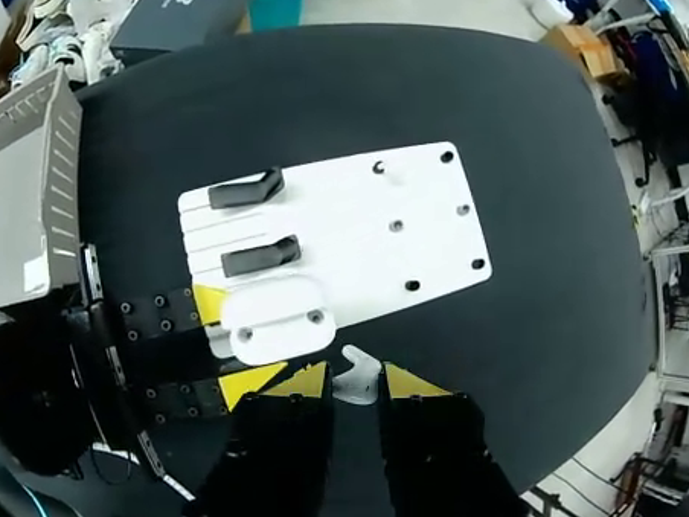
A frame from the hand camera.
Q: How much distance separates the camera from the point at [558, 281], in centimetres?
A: 35.8 centimetres
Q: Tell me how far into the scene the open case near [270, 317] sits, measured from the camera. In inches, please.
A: 5.1 inches
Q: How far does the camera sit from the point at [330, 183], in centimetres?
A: 30.4 centimetres
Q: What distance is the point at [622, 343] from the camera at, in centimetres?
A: 38.6 centimetres
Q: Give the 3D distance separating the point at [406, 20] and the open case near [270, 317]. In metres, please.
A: 1.655 metres
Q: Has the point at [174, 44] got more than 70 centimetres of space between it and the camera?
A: No
